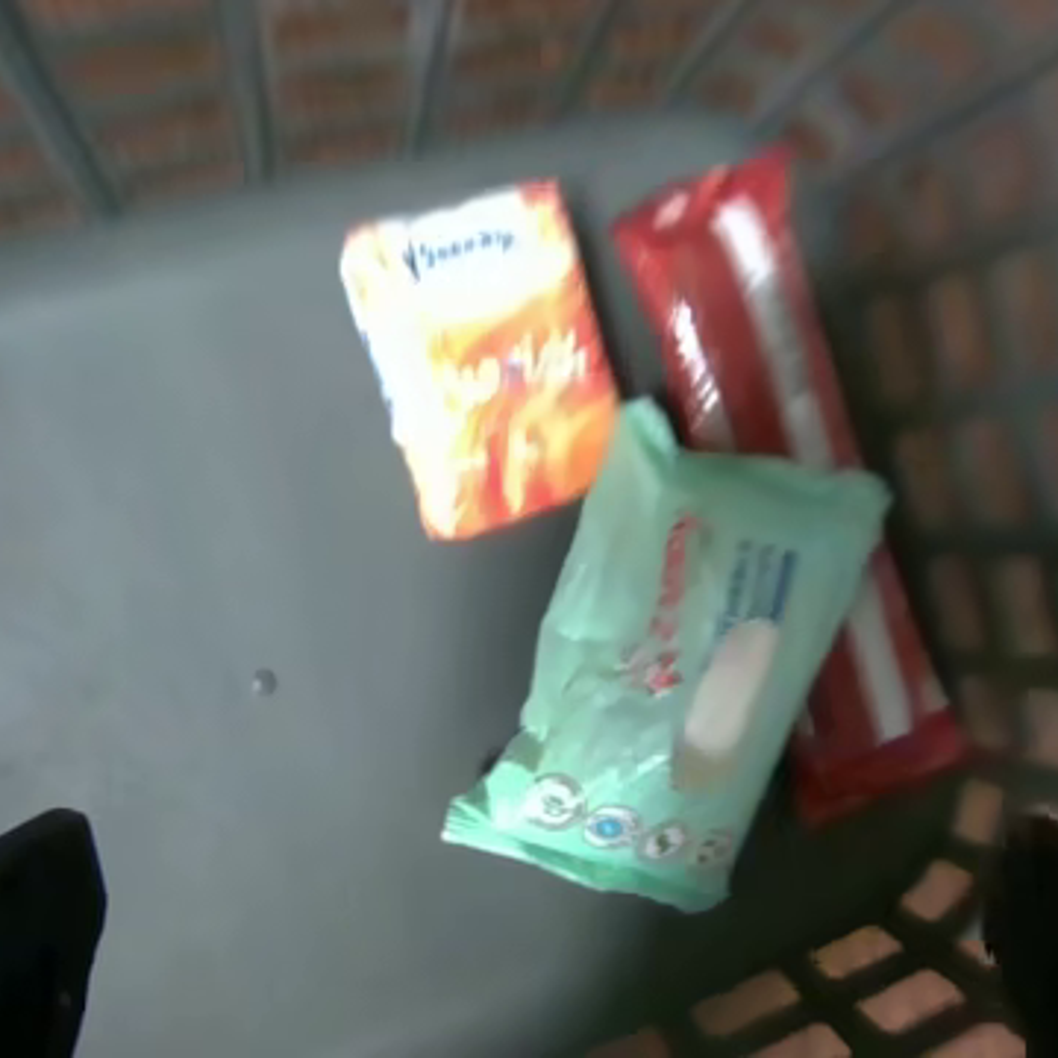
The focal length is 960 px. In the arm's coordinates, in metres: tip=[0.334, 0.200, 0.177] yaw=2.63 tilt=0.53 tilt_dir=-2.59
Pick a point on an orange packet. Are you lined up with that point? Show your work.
Orange packet: pixel (474, 354)
Going straight down, the gripper lands at: (367, 663)
Offset right in the image ~ 0.020 m
Offset up in the image ~ 0.074 m
Image right, in the arm's axes = (cos(yaw), sin(yaw)) = (cos(2.63), sin(2.63)) = (-0.872, 0.490)
Image up, in the arm's axes = (-sin(yaw), cos(yaw)) = (-0.490, -0.872)
Move = offset right * image right + offset up * image up = 0.020 * (-0.872, 0.490) + 0.074 * (-0.490, -0.872) = (-0.054, -0.055) m
Target = tip + move = (0.334, 0.200) + (-0.054, -0.055) = (0.280, 0.145) m
Distance to move = sqrt((-0.054)**2 + (-0.055)**2) = 0.077 m
Lined up (within 0.02 m)? 0.077 >= 0.02, so no
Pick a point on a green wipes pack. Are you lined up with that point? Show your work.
Green wipes pack: pixel (695, 662)
Going straight down, the gripper lands at: (367, 663)
Offset right in the image ~ 0.075 m
Offset up in the image ~ 0.003 m
Image right, in the arm's axes = (cos(yaw), sin(yaw)) = (cos(2.63), sin(2.63)) = (-0.872, 0.490)
Image up, in the arm's axes = (-sin(yaw), cos(yaw)) = (-0.490, -0.872)
Move = offset right * image right + offset up * image up = 0.075 * (-0.872, 0.490) + 0.003 * (-0.490, -0.872) = (-0.067, 0.034) m
Target = tip + move = (0.334, 0.200) + (-0.067, 0.034) = (0.267, 0.234) m
Distance to move = sqrt((-0.067)**2 + 0.034**2) = 0.075 m
Lined up (within 0.02 m)? 0.075 >= 0.02, so no
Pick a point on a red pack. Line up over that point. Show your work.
Red pack: pixel (753, 265)
Going straight down, the gripper lands at: (367, 663)
Offset right in the image ~ 0.097 m
Offset up in the image ~ 0.105 m
Image right, in the arm's axes = (cos(yaw), sin(yaw)) = (cos(2.63), sin(2.63)) = (-0.872, 0.490)
Image up, in the arm's axes = (-sin(yaw), cos(yaw)) = (-0.490, -0.872)
Move = offset right * image right + offset up * image up = 0.097 * (-0.872, 0.490) + 0.105 * (-0.490, -0.872) = (-0.136, -0.044) m
Target = tip + move = (0.334, 0.200) + (-0.136, -0.044) = (0.198, 0.156) m
Distance to move = sqrt((-0.136)**2 + (-0.044)**2) = 0.143 m
Already lined up (within 0.02 m)? 0.143 >= 0.02, so no
